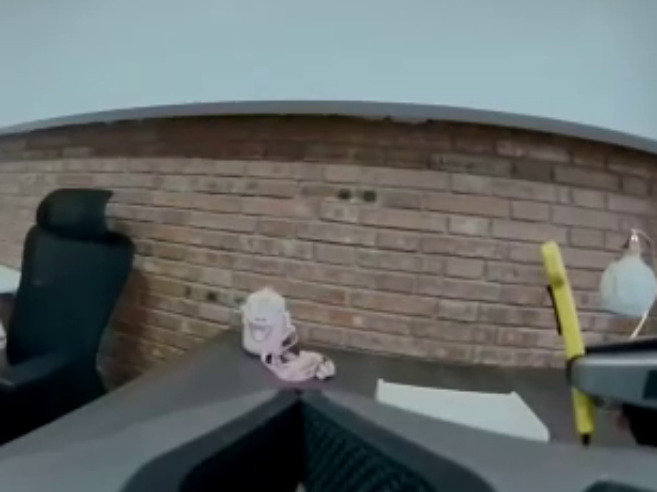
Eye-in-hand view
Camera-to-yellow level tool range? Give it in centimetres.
19.6 centimeters
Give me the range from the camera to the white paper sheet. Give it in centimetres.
44.4 centimeters
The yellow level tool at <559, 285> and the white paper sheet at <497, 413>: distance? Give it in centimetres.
38.5 centimeters
